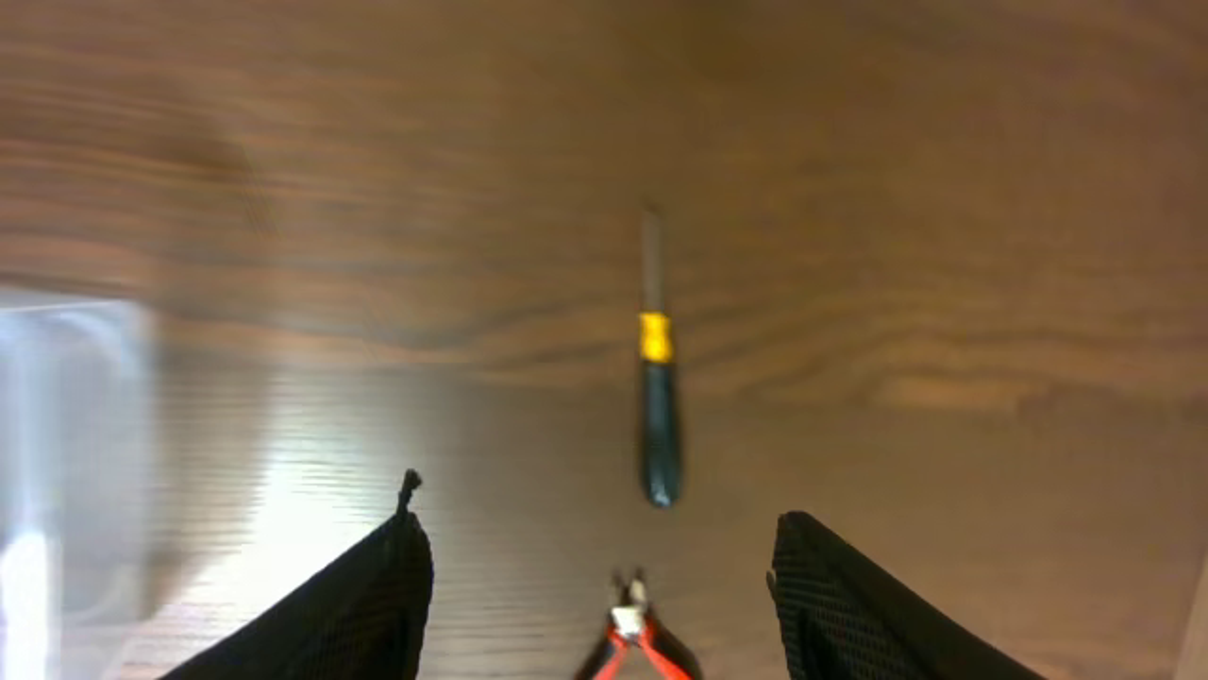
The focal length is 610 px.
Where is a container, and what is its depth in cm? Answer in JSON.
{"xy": [78, 441], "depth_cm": 27.3}
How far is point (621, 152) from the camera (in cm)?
30.0
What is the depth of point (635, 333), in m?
0.32
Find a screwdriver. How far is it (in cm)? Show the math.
Position in the image: (661, 399)
Endpoints: (661, 216), (661, 507)
Span in the image = 507 - 216 = 291 px
Actual span ≈ 14.7 cm
Depth = focal length · actual span / span in the image = 610 · 14.7 / 291 = 30.8 cm
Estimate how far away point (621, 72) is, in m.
0.29
